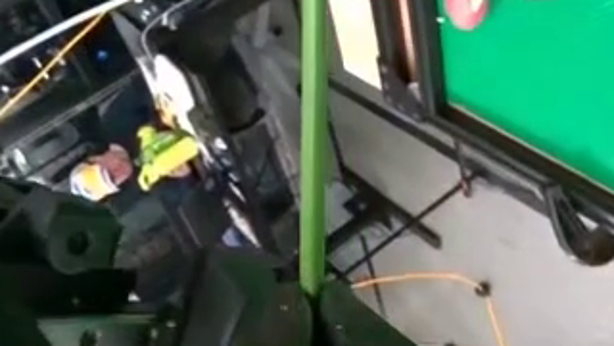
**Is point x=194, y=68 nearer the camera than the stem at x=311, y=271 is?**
no

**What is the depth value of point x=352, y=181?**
Approximately 338.7 centimeters.

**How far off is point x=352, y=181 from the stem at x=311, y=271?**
roughly 329.9 centimeters

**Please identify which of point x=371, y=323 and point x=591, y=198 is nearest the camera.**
Point x=371, y=323 is nearer.

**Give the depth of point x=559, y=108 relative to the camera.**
I'd estimate 50.7 centimeters.

